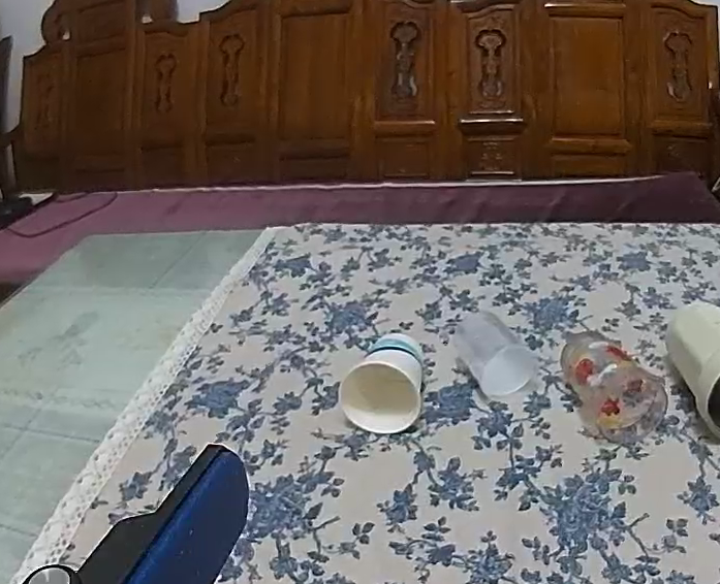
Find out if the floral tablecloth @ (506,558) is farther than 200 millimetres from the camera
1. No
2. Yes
2. Yes
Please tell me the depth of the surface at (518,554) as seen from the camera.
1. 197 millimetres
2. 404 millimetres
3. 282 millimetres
2. 404 millimetres
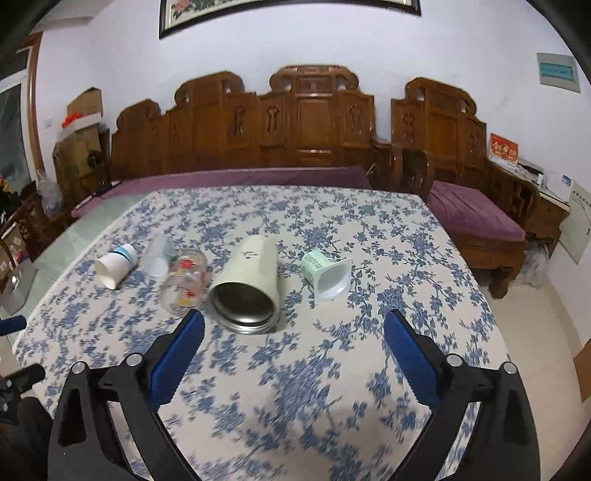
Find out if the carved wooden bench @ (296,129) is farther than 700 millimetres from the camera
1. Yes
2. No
1. Yes
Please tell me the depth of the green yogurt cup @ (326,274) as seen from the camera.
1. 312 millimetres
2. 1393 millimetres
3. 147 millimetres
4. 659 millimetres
1. 312 millimetres
